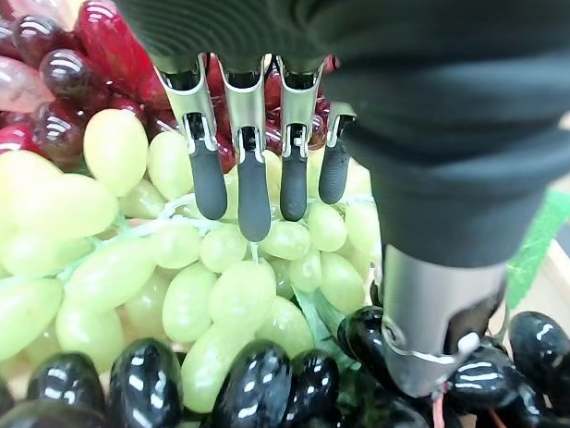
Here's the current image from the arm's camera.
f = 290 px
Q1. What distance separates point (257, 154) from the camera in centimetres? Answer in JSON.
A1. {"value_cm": 12.1}

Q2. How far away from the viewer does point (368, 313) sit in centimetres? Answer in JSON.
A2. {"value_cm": 10.8}

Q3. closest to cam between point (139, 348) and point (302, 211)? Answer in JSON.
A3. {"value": "point (139, 348)"}

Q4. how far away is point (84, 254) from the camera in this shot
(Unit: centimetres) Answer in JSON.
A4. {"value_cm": 12.2}

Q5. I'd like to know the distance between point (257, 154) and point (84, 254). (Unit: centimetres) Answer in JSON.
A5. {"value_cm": 8.3}

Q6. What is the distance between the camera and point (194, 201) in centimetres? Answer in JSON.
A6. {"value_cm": 13.2}

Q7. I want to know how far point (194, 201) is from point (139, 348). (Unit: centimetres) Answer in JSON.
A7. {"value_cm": 6.2}

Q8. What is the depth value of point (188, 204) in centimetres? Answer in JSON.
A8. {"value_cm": 13.3}

